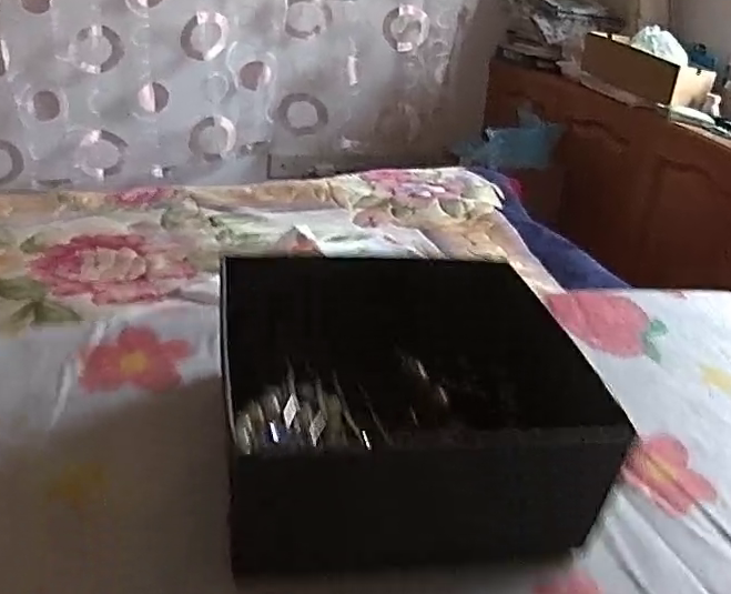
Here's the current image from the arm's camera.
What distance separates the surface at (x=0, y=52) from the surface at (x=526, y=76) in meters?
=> Around 1.56 m, point to point.
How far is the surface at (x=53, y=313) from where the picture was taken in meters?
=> The depth is 0.85 m.
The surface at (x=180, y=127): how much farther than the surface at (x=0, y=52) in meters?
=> About 0.32 m.
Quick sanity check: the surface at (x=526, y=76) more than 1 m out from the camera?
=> Yes.
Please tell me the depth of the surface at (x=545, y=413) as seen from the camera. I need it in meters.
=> Roughly 0.25 m from the viewpoint.
